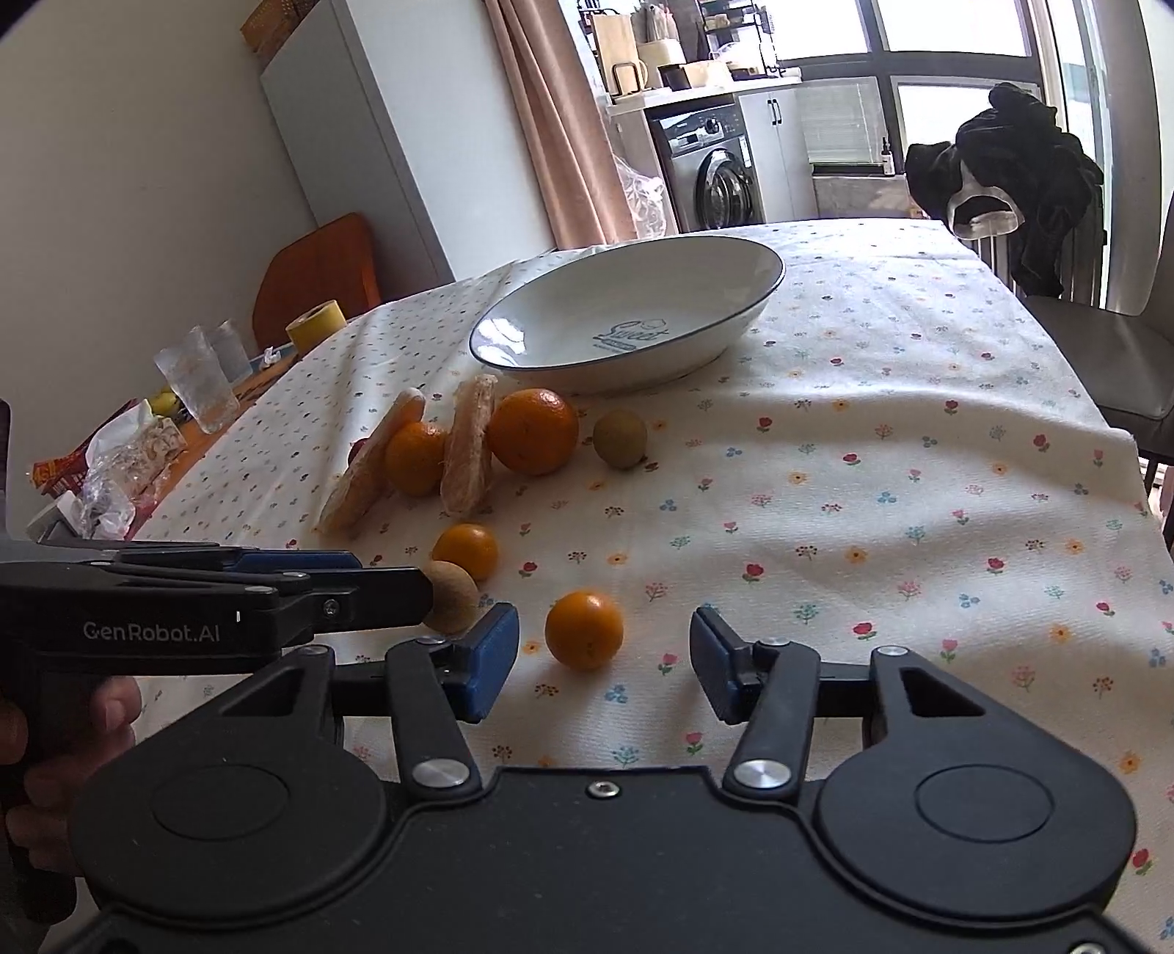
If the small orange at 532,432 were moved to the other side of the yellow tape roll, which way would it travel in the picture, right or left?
Left

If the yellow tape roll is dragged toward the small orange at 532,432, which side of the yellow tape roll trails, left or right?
Left

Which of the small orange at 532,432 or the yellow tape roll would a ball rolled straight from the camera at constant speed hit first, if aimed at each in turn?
The small orange

